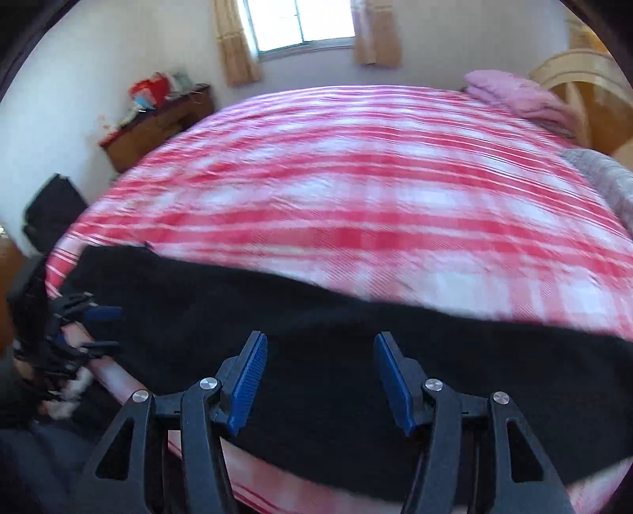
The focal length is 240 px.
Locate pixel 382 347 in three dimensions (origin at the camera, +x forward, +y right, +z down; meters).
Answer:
(0.102, 0.028, 0.034)

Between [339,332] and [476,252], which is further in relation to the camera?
[476,252]

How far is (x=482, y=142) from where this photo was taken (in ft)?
1.292

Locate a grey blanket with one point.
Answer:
(601,173)

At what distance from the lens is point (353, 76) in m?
1.581

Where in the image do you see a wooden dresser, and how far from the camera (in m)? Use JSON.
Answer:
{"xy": [158, 123], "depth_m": 1.437}

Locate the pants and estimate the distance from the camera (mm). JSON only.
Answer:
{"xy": [336, 336], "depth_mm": 162}

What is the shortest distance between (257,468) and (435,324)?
0.163 meters

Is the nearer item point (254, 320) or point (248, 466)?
point (248, 466)

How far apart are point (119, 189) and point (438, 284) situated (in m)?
0.836

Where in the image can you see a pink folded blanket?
(510, 90)

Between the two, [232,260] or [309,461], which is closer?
[309,461]

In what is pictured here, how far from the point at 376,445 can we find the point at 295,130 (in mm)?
619

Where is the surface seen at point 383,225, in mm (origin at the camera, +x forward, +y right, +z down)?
(250, 69, -50)

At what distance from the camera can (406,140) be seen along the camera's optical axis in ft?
1.335

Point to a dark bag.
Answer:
(51, 209)

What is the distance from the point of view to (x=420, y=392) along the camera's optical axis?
0.229 feet

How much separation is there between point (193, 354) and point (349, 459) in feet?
0.496

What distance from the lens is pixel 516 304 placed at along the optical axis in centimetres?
14.5

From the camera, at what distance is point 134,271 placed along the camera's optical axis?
0.862 feet

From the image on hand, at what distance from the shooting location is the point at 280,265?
9.40 inches

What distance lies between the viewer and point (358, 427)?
12.3 centimetres
